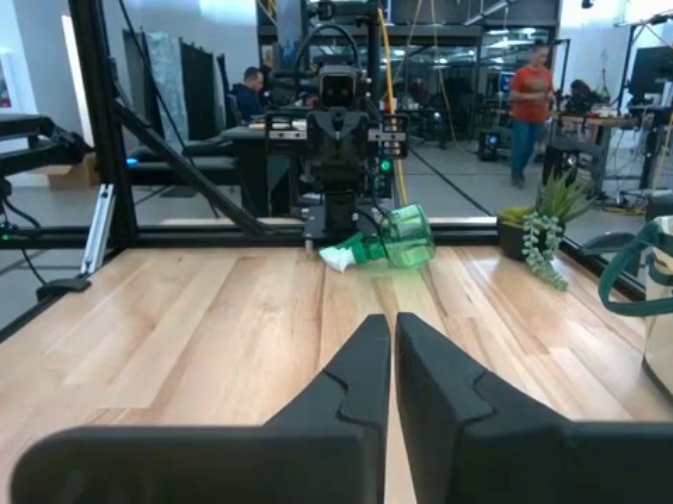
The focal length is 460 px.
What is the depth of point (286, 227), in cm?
80.2
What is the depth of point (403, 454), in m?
0.328
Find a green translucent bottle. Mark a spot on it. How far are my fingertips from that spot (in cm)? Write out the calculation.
Where the fingertips would meet: at (393, 332), depth ~ 10.9 cm
Green translucent bottle: at (401, 244), depth ~ 67.5 cm
Ahead = object depth - fingertip depth = 67.5 - 10.9 = 56.6 cm
Right of the fingertips ~ 6.8 cm
Down from the fingertips ~ -3.5 cm
Total distance = sqrt(ahead**2 + right**2 + down**2) = sqrt(56.6**2 + 6.8**2 + (-3.5)**2) = 57.1 cm
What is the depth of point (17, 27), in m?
4.949
